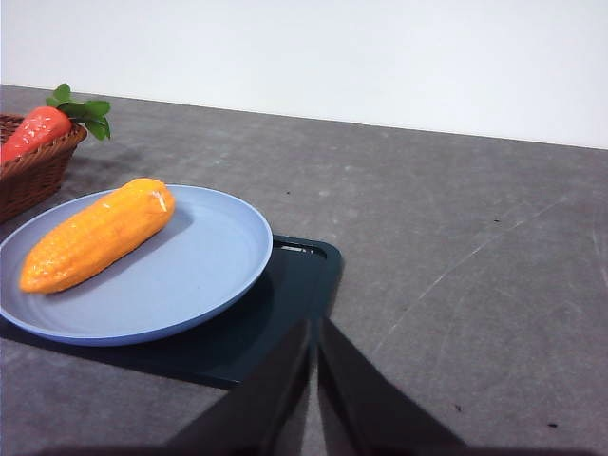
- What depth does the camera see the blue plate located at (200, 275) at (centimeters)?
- 33.7 cm
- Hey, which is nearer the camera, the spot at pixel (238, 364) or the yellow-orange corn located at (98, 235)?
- the spot at pixel (238, 364)
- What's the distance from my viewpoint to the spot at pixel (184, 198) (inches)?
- 16.3 in
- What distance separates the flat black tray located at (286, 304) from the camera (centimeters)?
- 32.0 cm
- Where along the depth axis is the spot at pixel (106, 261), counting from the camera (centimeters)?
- 32.2 cm
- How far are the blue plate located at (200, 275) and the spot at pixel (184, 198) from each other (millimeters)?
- 107 mm
